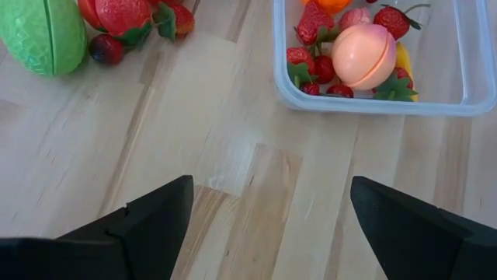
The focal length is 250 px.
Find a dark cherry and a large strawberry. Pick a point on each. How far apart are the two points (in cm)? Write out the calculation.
Dark cherry: at (105, 49), depth ~ 18.8 cm
Large strawberry: at (124, 14), depth ~ 18.1 cm
Offset in the image plane ~ 2.9 cm
Depth offset = 18.8 - 18.1 = 0.7 cm
Straight-line distance = sqrt(offset in the image plane**2 + depth offset**2) = sqrt(2.9**2 + 0.7**2) = 3.0 cm
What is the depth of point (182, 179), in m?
0.101
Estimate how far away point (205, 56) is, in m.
0.221
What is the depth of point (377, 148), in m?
0.237
